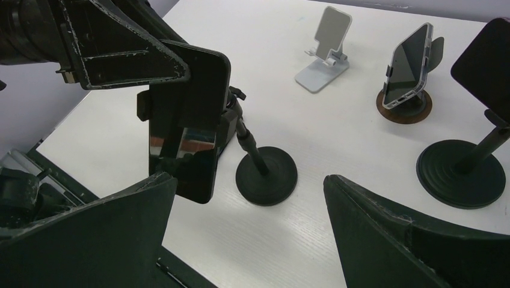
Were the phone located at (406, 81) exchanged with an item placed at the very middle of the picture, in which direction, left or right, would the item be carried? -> Right.
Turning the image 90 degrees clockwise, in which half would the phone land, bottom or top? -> Bottom.
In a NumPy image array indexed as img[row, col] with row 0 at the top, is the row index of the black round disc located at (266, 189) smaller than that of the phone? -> No.
